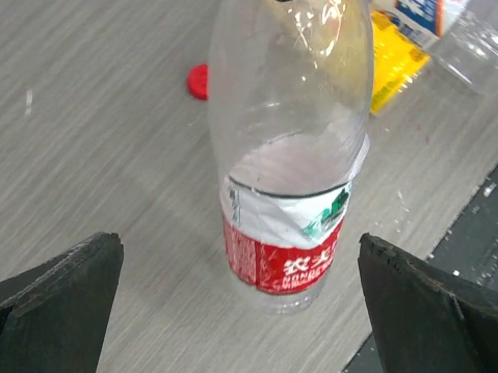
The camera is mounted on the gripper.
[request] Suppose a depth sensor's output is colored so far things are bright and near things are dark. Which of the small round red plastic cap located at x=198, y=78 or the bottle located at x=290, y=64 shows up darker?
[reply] the bottle
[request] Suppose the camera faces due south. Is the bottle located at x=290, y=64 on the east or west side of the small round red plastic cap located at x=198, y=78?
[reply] west
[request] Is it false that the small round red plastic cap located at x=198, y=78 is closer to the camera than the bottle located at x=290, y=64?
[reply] yes
